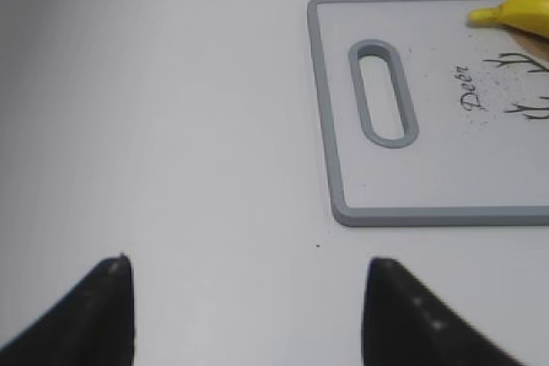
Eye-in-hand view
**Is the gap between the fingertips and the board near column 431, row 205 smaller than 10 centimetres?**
no

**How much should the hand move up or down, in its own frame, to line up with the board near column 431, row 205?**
down: 10.1 centimetres

